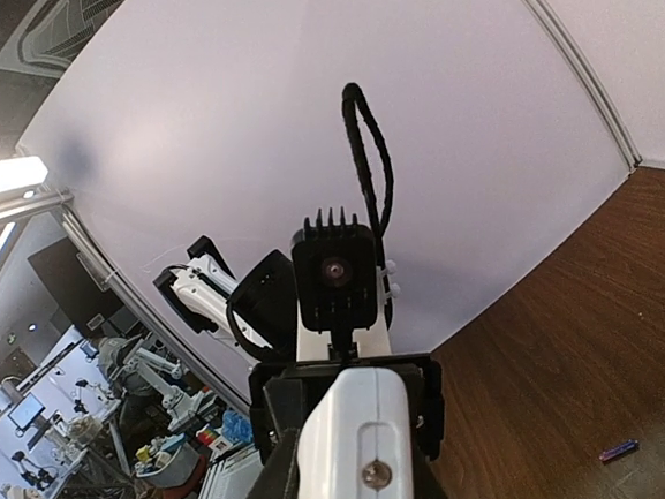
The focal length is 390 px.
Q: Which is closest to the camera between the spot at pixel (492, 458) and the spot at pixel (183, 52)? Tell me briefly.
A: I'd say the spot at pixel (492, 458).
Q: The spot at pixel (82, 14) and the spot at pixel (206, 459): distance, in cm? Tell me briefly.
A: Close to 265 centimetres.
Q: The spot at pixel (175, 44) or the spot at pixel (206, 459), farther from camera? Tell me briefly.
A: The spot at pixel (206, 459), by depth.
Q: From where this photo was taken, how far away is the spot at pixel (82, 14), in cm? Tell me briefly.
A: It's roughly 174 centimetres from the lens.
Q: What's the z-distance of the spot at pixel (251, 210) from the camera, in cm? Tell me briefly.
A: About 72 centimetres.
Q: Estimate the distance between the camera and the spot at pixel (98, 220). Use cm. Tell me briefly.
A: 72 centimetres, roughly.
